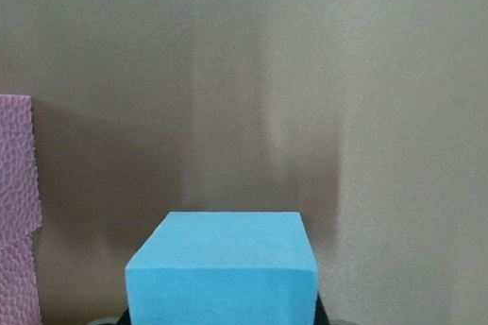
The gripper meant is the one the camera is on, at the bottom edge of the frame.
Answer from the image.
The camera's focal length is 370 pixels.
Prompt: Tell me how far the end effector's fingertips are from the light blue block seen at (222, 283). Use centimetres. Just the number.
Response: 6.0

